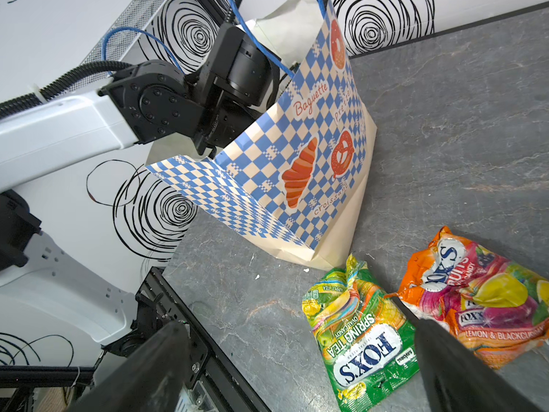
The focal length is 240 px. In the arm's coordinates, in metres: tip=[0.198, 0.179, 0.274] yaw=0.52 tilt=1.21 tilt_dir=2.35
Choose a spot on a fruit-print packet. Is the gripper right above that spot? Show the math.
Fruit-print packet: at (495, 304)
Spot straight below the gripper: (430, 370)
Error right in the picture ≈ 0.081 m
Error up in the picture ≈ 0.042 m
Picture right, in the arm's axes = (cos(yaw), sin(yaw)) = (cos(0.52), sin(0.52)) = (0.868, 0.497)
Picture up, in the arm's axes = (-sin(yaw), cos(yaw)) = (-0.497, 0.868)
Move = error right × picture right + error up × picture up = 0.081 × (0.868, 0.497) + 0.042 × (-0.497, 0.868) = (0.049, 0.077) m
Goal = tip + move = (0.198, 0.179) + (0.049, 0.077) = (0.247, 0.256) m
Distance to move = √(0.049² + 0.077²) = 0.091 m
Lined up (within 0.02 m)? 0.091 ≥ 0.02, so no
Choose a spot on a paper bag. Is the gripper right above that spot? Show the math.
Paper bag: at (283, 184)
Spot straight below the gripper: (430, 370)
Error right in the picture ≈ -0.058 m
Error up in the picture ≈ 0.137 m
Picture right, in the arm's axes = (cos(yaw), sin(yaw)) = (cos(0.52), sin(0.52)) = (0.868, 0.497)
Picture up, in the arm's axes = (-sin(yaw), cos(yaw)) = (-0.497, 0.868)
Move = error right × picture right + error up × picture up = -0.058 × (0.868, 0.497) + 0.137 × (-0.497, 0.868) = (-0.118, 0.090) m
Goal = tip + move = (0.198, 0.179) + (-0.118, 0.090) = (0.080, 0.269) m
Distance to move = √((-0.118)² + 0.090²) = 0.148 m
Lined up (within 0.02 m)? 0.148 ≥ 0.02, so no
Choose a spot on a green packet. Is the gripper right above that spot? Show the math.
Green packet: at (362, 329)
Spot straight below the gripper: (430, 370)
Error right in the picture ≈ -0.061 m
Error up in the picture ≈ 0.041 m
Picture right, in the arm's axes = (cos(yaw), sin(yaw)) = (cos(0.52), sin(0.52)) = (0.868, 0.497)
Picture up, in the arm's axes = (-sin(yaw), cos(yaw)) = (-0.497, 0.868)
Move = error right × picture right + error up × picture up = -0.061 × (0.868, 0.497) + 0.041 × (-0.497, 0.868) = (-0.073, 0.005) m
Goal = tip + move = (0.198, 0.179) + (-0.073, 0.005) = (0.125, 0.184) m
Distance to move = √((-0.073)² + 0.005²) = 0.073 m
Lined up (within 0.02 m)? 0.073 ≥ 0.02, so no
